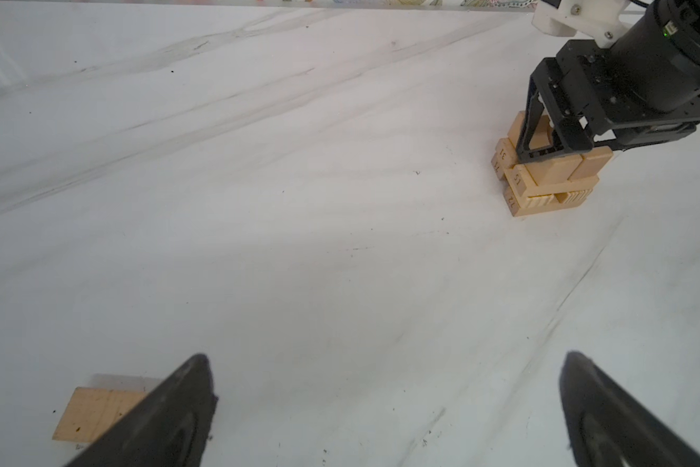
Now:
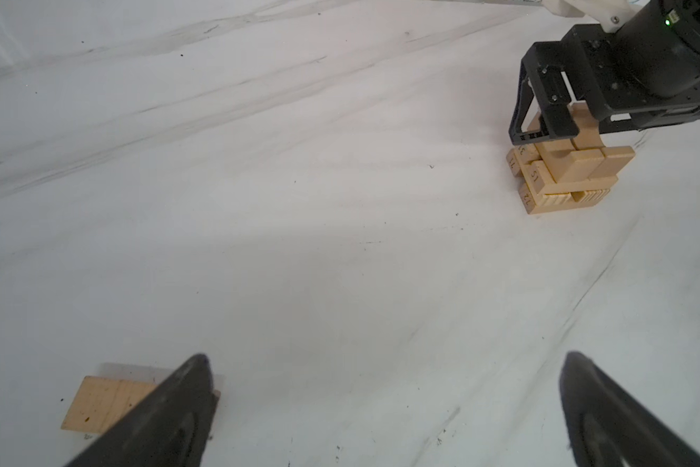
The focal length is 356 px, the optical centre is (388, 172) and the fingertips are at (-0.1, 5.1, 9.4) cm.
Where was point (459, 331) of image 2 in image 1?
[445, 334]
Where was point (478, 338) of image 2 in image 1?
[464, 340]
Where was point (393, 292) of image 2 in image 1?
[380, 297]
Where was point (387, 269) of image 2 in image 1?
[374, 274]
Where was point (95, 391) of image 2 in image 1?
[86, 402]
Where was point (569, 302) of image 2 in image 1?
[554, 302]
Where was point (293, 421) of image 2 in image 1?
[282, 426]
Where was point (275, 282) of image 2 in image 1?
[265, 289]
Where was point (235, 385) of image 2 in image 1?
[227, 391]
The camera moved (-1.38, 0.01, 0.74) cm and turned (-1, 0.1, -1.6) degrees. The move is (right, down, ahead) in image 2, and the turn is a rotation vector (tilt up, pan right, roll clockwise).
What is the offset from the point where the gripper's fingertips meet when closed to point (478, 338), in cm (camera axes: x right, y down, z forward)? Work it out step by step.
In image 1: (464, 340)
Lens distortion: small
Without the rotation = (464, 340) rotated by (1, -0.1, 1.6) degrees = (458, 334)
Disparity in x = 458 - 478 = -20 px
Pixels from centre = 458 - 388 = 70 px
Depth = (focal length * move right - pixels from centre * move ahead) / disparity = (356 * (-1.38) - 70 * 0.74) / (-20) = (-491.28 - 51.8) / (-20) = -543.08 / (-20) = 27.2 cm
Right of the camera ≈ 6.9 cm
Down from the camera ≈ 11.9 cm
Offset = (right, down, depth) - fingertips = (6.9, 11.9, 27.2) - (-0.1, 5.1, 9.4) = (7.0, 6.8, 17.8) cm
Is that point where the fingertips would close? no
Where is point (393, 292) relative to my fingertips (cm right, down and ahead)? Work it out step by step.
In image 1: (380, 297)
Lens distortion: small
Without the rotation = (380, 297) rotated by (1, -0.1, 1.6) degrees = (376, 290)
Disparity in x = 376 - 393 = -17 px
Pixels from centre = 376 - 388 = -12 px
Depth = (focal length * move right - pixels from centre * move ahead) / disparity = (356 * (-1.38) - (-12) * 0.74) / (-17) = (-491.28 - (-8.88)) / (-17) = -482.4 / (-17) = 28.4 cm
Right of the camera ≈ 0.4 cm
Down from the camera ≈ 9.0 cm
Offset = (right, down, depth) - fingertips = (0.4, 9.0, 28.4) - (-0.1, 5.1, 9.4) = (0.5, 3.9, 19.0) cm
Is that point where the fingertips would close? no
